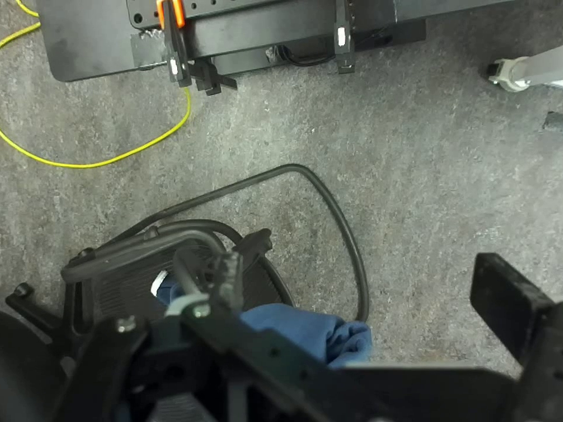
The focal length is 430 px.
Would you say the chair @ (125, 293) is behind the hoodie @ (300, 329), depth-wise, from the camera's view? Yes
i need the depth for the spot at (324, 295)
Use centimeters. 139.0 cm
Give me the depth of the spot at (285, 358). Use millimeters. 89 mm
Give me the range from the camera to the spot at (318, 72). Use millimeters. 1247 mm
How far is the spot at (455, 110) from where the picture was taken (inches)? 46.9 in
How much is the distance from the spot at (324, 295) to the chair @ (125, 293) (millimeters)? 617 mm
